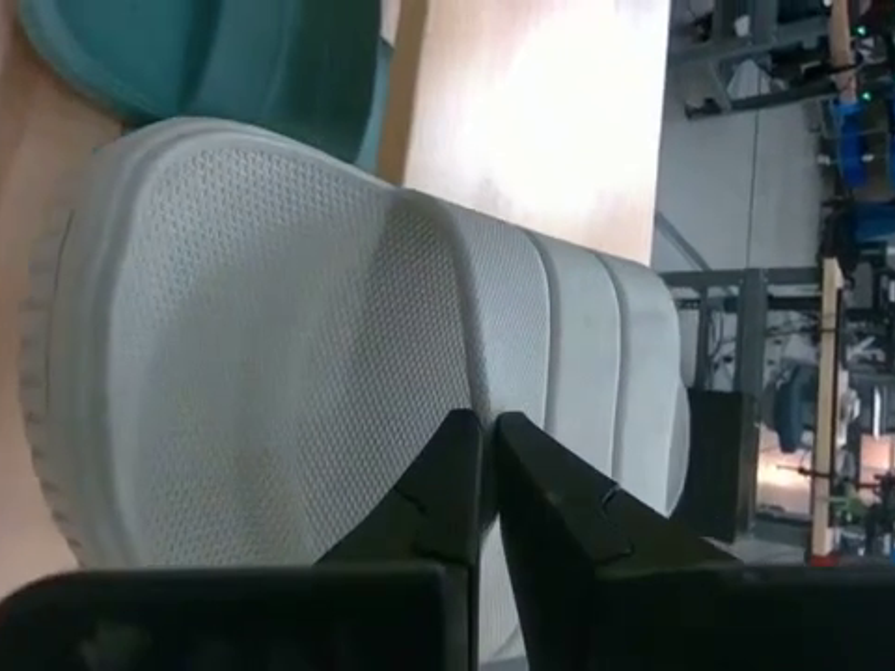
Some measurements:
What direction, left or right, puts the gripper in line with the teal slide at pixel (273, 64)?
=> left
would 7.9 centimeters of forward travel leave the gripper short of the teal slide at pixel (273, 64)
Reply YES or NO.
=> YES
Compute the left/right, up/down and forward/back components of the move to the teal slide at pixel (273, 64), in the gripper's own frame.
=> 7.9 centimeters to the left, then 7.1 centimeters up, then 17.2 centimeters forward
